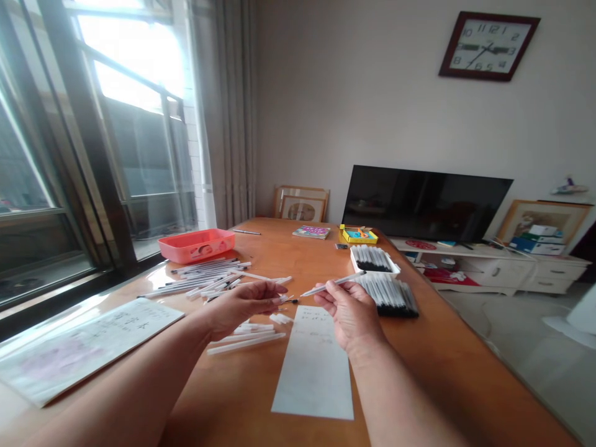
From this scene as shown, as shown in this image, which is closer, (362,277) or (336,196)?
(362,277)

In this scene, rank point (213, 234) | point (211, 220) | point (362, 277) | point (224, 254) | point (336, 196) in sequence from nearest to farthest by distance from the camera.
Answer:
point (362, 277), point (224, 254), point (213, 234), point (211, 220), point (336, 196)

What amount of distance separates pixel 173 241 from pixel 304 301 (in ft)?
1.703

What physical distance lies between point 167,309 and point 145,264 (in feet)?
2.685

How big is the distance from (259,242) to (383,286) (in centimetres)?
55.6

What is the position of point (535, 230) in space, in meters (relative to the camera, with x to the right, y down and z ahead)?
(2.334, 0.092, 1.694)

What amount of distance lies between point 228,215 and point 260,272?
87.8 centimetres

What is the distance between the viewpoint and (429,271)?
1.975 m

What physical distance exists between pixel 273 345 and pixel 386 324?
9.48 inches

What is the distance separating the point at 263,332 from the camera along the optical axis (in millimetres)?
363

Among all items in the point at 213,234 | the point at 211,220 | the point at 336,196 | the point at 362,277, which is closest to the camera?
the point at 362,277

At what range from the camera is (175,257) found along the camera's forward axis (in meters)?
0.634

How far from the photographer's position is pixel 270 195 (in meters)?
1.879

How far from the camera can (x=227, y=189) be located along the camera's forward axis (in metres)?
1.291

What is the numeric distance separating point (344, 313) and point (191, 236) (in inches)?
25.95

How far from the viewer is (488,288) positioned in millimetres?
1607

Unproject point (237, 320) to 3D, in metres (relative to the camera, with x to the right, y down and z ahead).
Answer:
(-0.086, 0.186, 0.291)

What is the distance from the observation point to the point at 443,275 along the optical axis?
1.858 m

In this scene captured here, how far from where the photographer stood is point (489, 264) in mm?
1611

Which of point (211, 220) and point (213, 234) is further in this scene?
point (211, 220)

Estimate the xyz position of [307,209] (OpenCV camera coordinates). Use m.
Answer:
(0.100, -0.175, 1.866)

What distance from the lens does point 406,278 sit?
568mm

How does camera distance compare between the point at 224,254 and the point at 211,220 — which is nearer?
the point at 224,254
